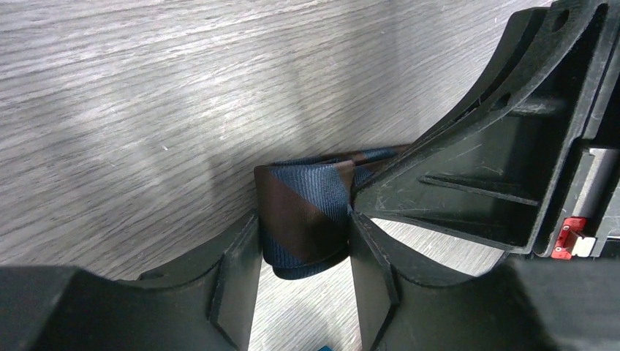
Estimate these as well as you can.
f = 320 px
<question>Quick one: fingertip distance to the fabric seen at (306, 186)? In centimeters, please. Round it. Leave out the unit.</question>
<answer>3</answer>
